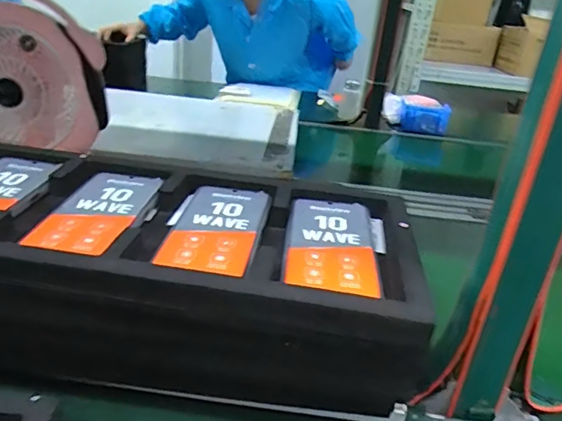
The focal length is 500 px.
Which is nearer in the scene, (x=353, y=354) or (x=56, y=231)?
(x=353, y=354)

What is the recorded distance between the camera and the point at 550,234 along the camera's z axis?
0.365m

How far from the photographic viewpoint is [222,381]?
0.412 meters

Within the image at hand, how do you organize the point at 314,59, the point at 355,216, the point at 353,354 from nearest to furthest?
1. the point at 353,354
2. the point at 355,216
3. the point at 314,59

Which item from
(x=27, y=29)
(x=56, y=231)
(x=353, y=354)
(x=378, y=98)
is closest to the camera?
(x=353, y=354)

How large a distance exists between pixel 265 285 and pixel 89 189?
0.251m

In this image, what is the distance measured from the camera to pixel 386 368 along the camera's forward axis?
36.5cm

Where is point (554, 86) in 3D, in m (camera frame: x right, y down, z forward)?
(0.178, -0.081, 0.324)

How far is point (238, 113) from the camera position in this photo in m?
1.333

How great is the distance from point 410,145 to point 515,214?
989 mm

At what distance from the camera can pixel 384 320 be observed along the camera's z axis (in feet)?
1.118

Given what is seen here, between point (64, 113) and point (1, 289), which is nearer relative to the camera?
point (1, 289)

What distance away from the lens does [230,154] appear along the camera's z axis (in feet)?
3.275

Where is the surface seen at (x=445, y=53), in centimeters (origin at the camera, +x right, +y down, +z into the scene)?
(72.3, -69.1, 217.6)

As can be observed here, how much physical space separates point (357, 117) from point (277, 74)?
43.2 centimetres

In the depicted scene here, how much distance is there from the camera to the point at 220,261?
40.9cm

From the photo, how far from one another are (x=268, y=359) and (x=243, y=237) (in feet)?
0.367

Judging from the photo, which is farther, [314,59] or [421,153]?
[314,59]

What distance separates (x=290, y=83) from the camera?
1658 millimetres

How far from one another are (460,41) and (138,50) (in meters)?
1.381

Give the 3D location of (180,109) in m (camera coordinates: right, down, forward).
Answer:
(-0.279, -0.282, 1.382)

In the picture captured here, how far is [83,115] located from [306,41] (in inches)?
39.93

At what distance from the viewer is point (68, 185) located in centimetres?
51.4
